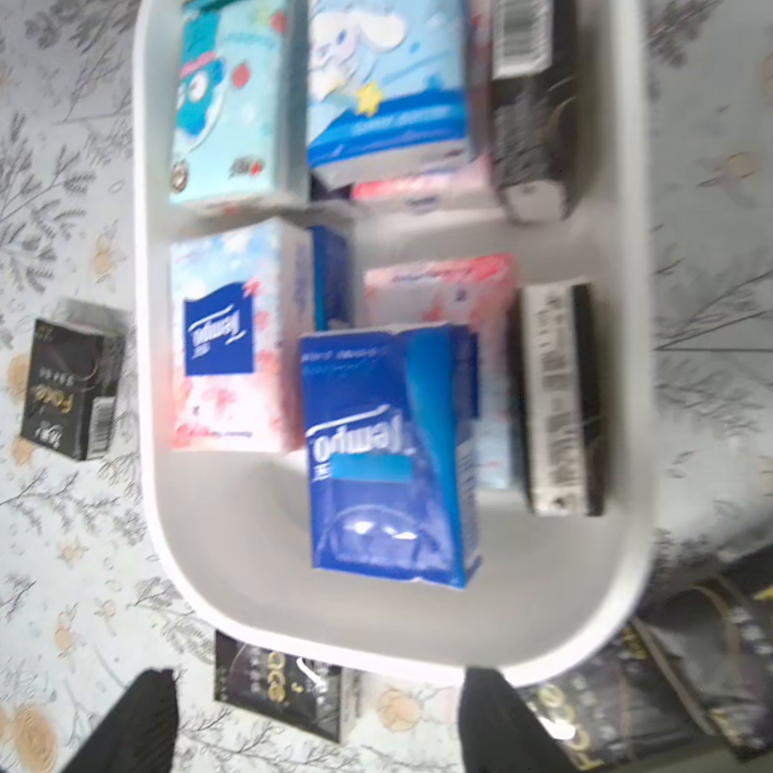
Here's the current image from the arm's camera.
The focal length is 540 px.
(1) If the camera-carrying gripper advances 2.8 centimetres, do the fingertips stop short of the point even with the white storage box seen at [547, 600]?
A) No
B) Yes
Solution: B
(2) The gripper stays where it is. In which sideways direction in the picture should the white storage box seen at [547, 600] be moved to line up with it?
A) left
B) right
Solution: A
